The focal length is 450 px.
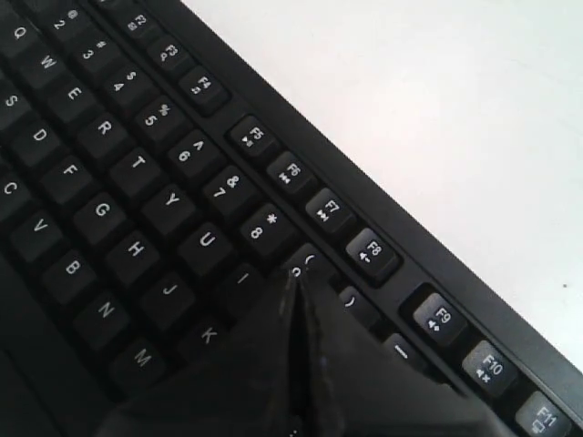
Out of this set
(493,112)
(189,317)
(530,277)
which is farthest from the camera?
(493,112)

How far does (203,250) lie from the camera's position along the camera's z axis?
14.7 cm

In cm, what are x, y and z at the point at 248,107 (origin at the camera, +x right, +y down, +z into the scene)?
(-1.6, -3.4, 16.5)

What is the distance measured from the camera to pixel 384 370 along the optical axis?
0.068 m

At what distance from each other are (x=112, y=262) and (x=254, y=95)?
0.077m

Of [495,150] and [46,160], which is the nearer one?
[46,160]

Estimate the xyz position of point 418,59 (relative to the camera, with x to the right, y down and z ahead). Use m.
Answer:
(0.055, -0.060, 0.193)

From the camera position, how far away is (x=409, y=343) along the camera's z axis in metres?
0.137

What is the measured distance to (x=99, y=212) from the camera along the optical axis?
153 mm

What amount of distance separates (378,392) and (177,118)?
12.7 cm

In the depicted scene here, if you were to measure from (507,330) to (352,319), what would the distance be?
76 millimetres

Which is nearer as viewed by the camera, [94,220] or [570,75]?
[94,220]

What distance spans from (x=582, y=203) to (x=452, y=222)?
0.051 meters

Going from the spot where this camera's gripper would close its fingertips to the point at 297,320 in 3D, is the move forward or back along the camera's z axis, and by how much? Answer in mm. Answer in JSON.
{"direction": "back", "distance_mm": 19}

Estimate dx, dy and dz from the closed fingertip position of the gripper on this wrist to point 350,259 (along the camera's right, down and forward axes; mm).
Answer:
(18, -15, 24)

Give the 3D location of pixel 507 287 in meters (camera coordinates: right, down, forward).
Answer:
(0.078, 0.031, 0.163)

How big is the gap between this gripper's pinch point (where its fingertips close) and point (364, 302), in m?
0.029

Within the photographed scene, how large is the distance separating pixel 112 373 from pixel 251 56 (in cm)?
13.3

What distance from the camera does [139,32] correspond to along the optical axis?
0.568 feet

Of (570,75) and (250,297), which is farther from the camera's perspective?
(570,75)

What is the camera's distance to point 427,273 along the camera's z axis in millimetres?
143

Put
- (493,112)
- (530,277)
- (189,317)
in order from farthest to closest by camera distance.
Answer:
(493,112) > (530,277) > (189,317)

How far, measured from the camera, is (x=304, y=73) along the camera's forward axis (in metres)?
0.191

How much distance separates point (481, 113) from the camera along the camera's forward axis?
185mm

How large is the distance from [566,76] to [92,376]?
0.211 meters

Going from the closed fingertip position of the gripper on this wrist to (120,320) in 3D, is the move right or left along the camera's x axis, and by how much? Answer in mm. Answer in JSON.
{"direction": "left", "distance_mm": 55}

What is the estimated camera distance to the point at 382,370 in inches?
2.70
